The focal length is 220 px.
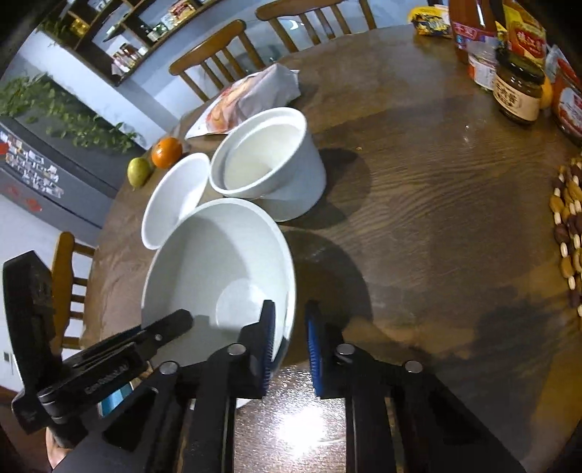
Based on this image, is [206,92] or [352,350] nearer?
[352,350]

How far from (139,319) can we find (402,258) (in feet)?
1.044

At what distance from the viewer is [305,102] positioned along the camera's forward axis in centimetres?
24.8

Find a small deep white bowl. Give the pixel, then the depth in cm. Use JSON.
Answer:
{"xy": [265, 156], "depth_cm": 19.0}

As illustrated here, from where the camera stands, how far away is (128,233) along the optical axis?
36.6 centimetres

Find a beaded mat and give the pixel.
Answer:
(567, 226)

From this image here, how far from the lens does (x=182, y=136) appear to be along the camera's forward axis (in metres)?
0.406

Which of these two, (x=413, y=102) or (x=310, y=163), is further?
(x=413, y=102)

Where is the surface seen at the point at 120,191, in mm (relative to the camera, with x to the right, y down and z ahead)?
(-516, -175, 529)

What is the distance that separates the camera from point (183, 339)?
15.6 centimetres

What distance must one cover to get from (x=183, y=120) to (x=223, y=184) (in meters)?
0.460

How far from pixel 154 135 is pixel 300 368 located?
152.2cm

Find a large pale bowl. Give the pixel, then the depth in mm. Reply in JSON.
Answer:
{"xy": [218, 269], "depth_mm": 181}

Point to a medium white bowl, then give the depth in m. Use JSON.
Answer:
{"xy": [170, 196], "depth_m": 0.250}

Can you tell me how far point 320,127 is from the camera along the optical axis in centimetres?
21.7

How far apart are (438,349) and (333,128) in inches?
8.59

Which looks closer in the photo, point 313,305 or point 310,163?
point 313,305

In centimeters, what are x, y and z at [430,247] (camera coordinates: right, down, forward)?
(9.5, -0.1, 12.9)

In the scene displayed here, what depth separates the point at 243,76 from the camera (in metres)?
0.843

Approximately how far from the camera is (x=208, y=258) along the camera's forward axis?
0.585ft

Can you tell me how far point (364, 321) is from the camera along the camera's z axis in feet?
0.439
